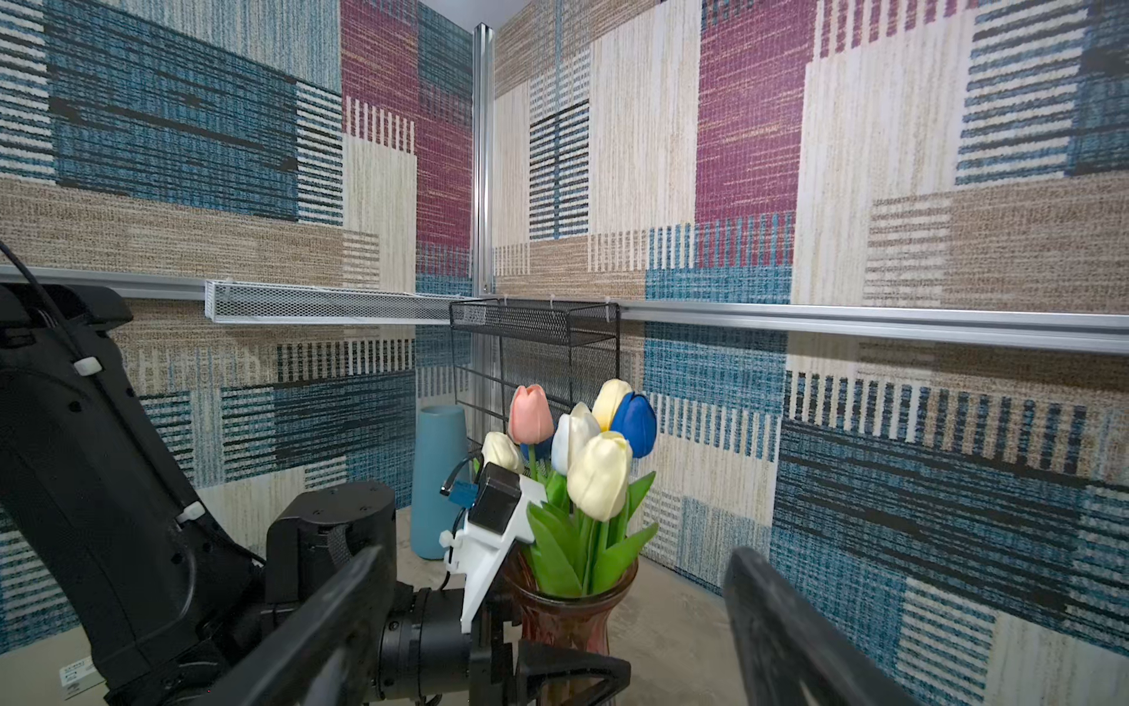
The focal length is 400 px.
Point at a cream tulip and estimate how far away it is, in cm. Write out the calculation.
Position in the image: (597, 474)
Edges: (570, 471), (627, 479)
Size in pixels = √((627 − 570)² + (479 − 471)²) = 58 px
Actual size ≈ 3.7 cm
Depth = focal length × actual size ÷ size in pixels = 400 × 3.7 ÷ 58 = 25.5 cm
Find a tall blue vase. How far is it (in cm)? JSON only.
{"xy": [441, 425], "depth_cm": 60.6}
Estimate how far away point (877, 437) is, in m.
0.465
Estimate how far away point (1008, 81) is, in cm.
37.0
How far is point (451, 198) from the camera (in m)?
0.872
